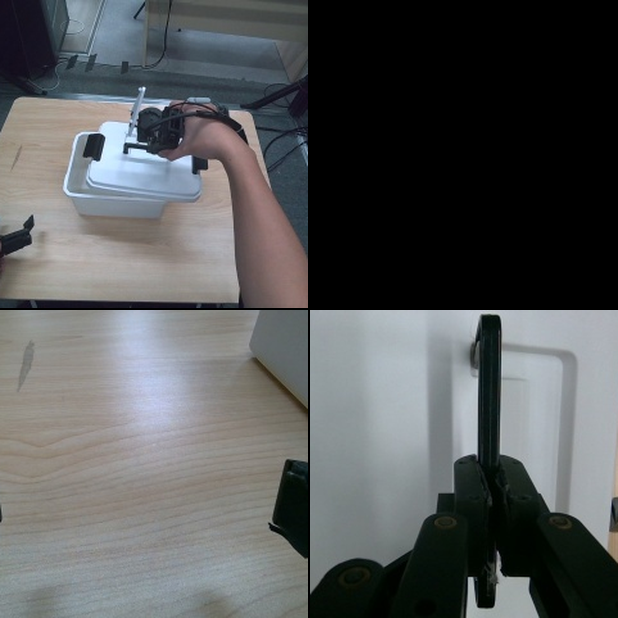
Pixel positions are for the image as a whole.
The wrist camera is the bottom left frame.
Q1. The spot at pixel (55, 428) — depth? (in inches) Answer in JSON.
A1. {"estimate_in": 7.0}

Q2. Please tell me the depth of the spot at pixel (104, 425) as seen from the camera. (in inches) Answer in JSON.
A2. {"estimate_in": 7.3}

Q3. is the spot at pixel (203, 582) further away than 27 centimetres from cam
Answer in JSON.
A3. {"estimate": false}

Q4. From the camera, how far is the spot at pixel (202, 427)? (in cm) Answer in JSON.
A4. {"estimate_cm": 19.5}

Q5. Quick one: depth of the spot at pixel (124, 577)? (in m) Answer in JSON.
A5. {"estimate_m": 0.118}

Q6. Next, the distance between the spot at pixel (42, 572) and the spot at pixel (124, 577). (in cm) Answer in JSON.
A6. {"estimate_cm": 3.5}

